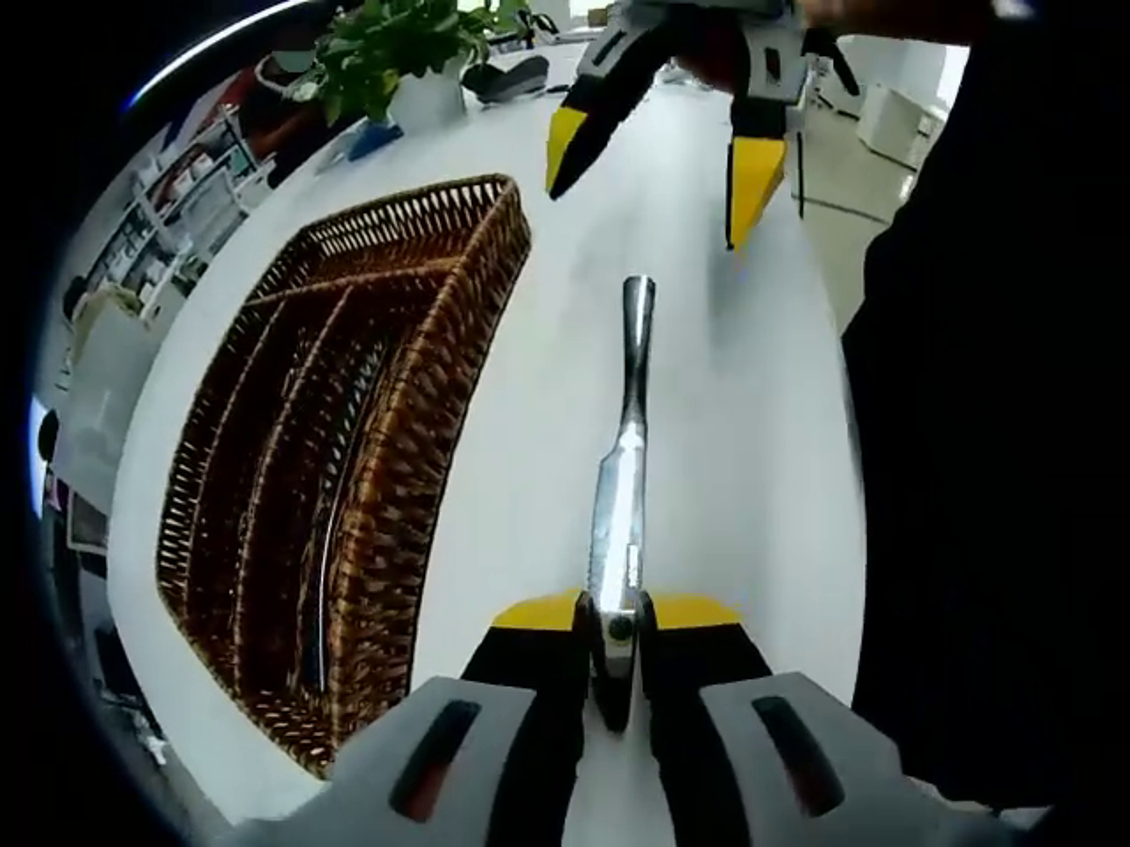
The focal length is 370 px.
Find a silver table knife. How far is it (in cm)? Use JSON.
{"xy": [618, 512], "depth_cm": 14.3}
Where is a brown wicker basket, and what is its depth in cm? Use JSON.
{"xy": [320, 436], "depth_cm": 16.9}
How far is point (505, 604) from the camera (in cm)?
14.2
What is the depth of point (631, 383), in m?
0.172
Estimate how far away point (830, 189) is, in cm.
142.8
